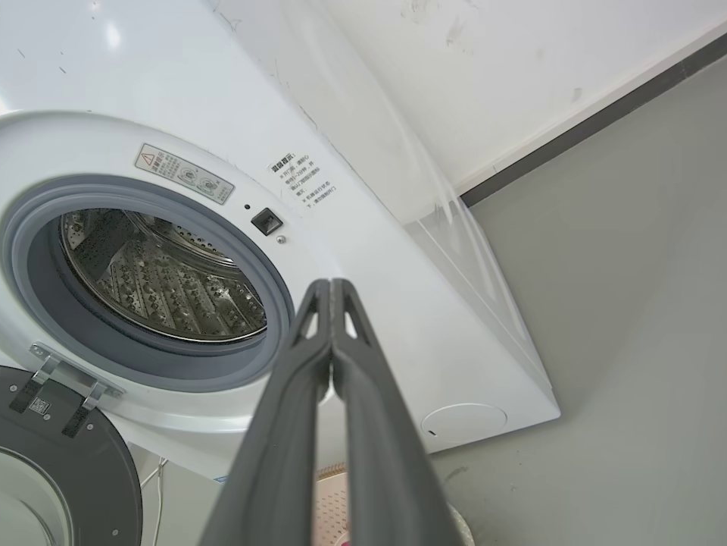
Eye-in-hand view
Is the spot at (485, 400) more than 40 cm from where the picture was taken? Answer yes or no.
Answer:
yes
Distance from the spot at (230, 149) to the spot at (148, 363) in cm?
Answer:
about 40.3 cm
Depth ordering question: the spot at (148, 363) in front of the spot at (672, 210) relative to the camera? Answer yes or no.
Answer:
yes
When you look at this picture and think about how far things are from the camera, which would you say is nearer, the spot at (230, 149) or the spot at (441, 433)?
Answer:
the spot at (230, 149)
Estimate the distance from the camera to the spot at (185, 281). (in cm)
Answer:
about 76.3 cm
Where along the depth axis is the spot at (566, 513), counting from the camera in cm?
Answer:
about 47.0 cm
Distance from the spot at (441, 433) to the spot at (485, 400) in cm?
Answer:
about 10.0 cm
